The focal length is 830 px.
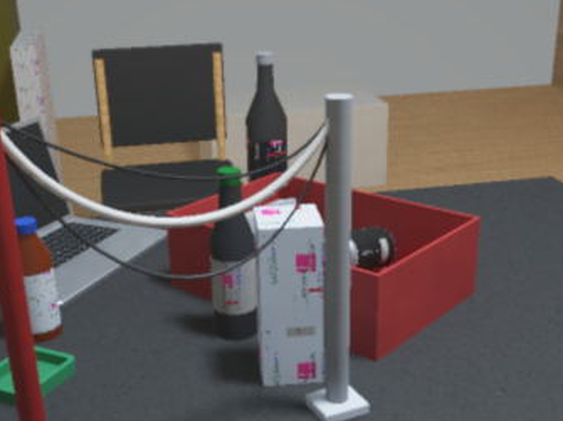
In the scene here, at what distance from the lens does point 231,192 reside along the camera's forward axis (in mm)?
1053

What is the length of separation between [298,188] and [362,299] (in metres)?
0.400

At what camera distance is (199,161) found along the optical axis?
2.836 metres

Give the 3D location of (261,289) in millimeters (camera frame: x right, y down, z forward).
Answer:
(-23, 91, 952)

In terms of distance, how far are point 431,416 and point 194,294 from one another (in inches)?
17.83

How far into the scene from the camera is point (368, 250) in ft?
3.979

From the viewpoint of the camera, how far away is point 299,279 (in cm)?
95.3

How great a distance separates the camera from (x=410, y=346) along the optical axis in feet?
3.558

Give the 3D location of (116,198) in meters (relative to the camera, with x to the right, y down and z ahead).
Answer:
(-0.493, -0.035, 2.478)

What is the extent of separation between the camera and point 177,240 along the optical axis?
1239 millimetres

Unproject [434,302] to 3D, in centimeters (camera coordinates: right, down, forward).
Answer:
(21.1, 12.8, 114.0)

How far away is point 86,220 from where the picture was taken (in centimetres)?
153.5

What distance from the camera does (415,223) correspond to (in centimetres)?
126.4

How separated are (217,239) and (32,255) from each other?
0.244m

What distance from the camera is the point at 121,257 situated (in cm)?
136.2

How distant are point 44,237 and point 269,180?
16.27 inches
